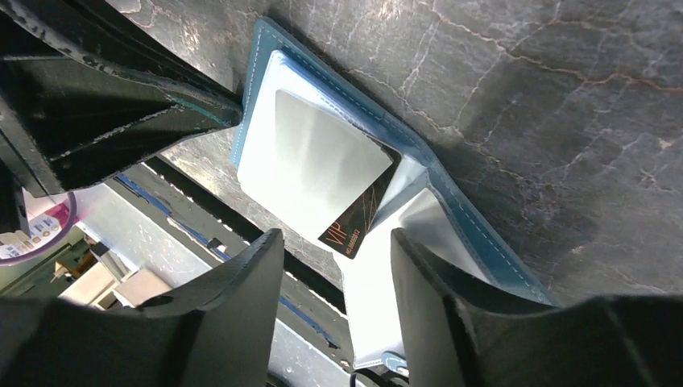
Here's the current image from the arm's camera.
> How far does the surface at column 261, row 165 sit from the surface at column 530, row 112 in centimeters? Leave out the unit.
12
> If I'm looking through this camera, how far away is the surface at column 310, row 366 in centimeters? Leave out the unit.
43
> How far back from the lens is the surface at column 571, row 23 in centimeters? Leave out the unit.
8
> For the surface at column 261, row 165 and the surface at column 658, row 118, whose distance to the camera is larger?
surface at column 261, row 165
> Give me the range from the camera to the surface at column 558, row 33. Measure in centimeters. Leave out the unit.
8
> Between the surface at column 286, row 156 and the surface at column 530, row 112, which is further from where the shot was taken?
surface at column 286, row 156
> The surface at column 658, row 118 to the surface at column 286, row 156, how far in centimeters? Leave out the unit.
12
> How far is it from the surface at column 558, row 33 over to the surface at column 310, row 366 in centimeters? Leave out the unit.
44
